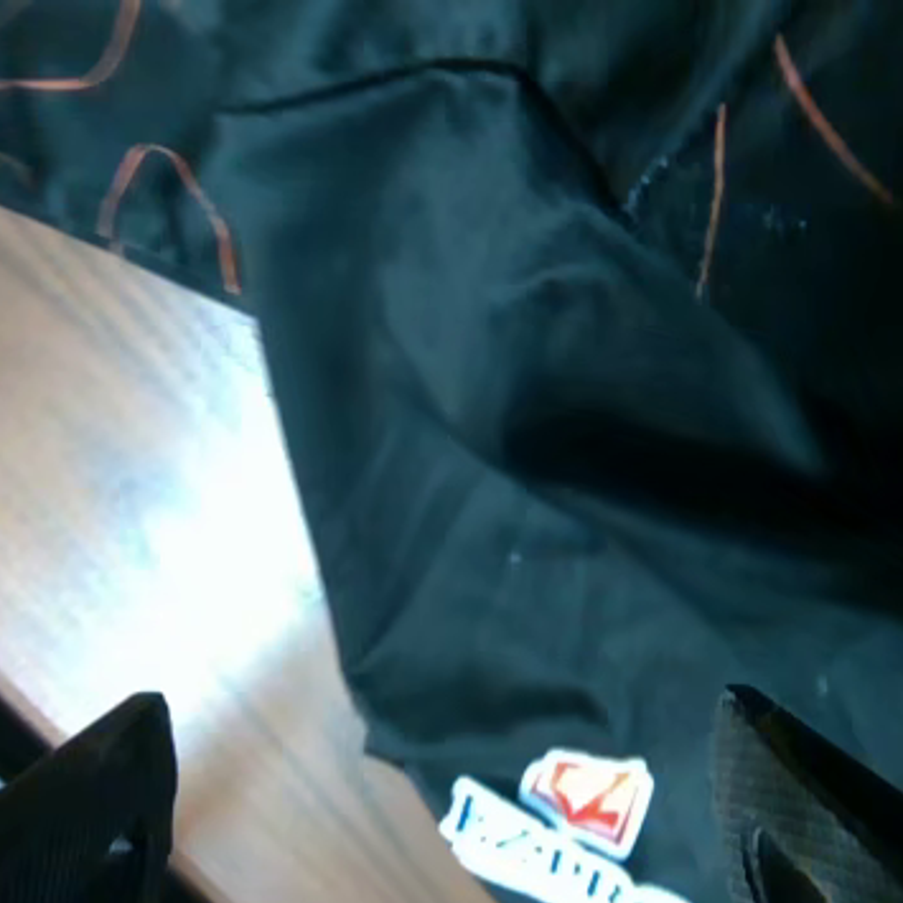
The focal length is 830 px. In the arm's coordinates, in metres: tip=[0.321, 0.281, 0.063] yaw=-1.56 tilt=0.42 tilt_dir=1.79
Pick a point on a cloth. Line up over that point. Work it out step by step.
Cloth: at (685, 265)
Where the gripper would land: (598, 467)
Offset right in the image: about 0.010 m
Offset up in the image: about 0.039 m
Image right, in the arm's axes = (cos(yaw), sin(yaw)) = (cos(-1.56), sin(-1.56)) = (0.011, -1.000)
Image up, in the arm's axes = (-sin(yaw), cos(yaw)) = (1.000, 0.011)
Move = offset right * image right + offset up * image up = 0.010 * (0.011, -1.000) + 0.039 * (1.000, 0.011) = (0.039, -0.010) m
Goal = tip + move = (0.321, 0.281) + (0.039, -0.010) = (0.360, 0.271) m
Length of the move = sqrt(0.039^2 + (-0.010)^2) = 0.040 m
Lined up before moving (within 0.02 m)? 0.040 >= 0.02, so no
